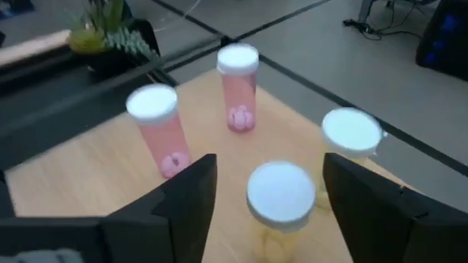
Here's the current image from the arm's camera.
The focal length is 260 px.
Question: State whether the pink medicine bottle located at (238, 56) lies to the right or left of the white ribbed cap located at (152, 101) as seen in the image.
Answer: right

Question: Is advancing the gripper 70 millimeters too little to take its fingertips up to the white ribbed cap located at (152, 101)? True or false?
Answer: false

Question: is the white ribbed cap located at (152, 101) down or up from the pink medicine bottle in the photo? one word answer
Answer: down

